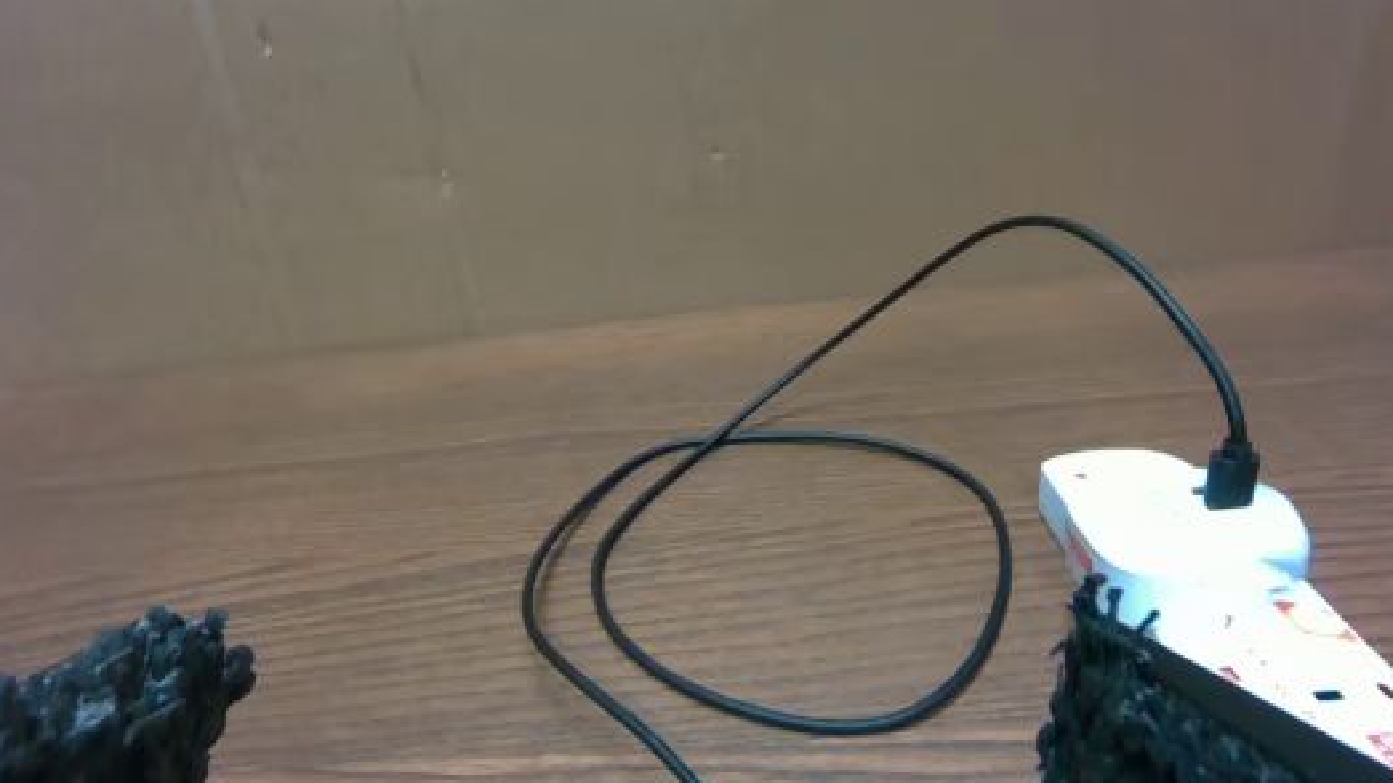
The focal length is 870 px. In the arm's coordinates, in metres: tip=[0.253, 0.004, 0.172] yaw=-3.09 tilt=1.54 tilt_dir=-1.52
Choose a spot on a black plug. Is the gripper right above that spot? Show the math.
Black plug: at (1231, 470)
Where the gripper would land: below the picture
Offset right in the picture ≈ 0.178 m
Offset up in the picture ≈ 0.164 m
Picture right, in the arm's axes = (cos(yaw), sin(yaw)) = (cos(-3.09), sin(-3.09)) = (-0.999, -0.052)
Picture up, in the arm's axes = (-sin(yaw), cos(yaw)) = (0.052, -0.999)
Move = offset right × picture right + offset up × picture up = 0.178 × (-0.999, -0.052) + 0.164 × (0.052, -0.999) = (-0.169, -0.173) m
New position = tip + move = (0.253, 0.004) + (-0.169, -0.173) = (0.084, -0.169) m
Length of the move = √((-0.169)² + (-0.173)²) = 0.242 m
Lined up (within 0.02 m)? 0.242 ≥ 0.02, so no
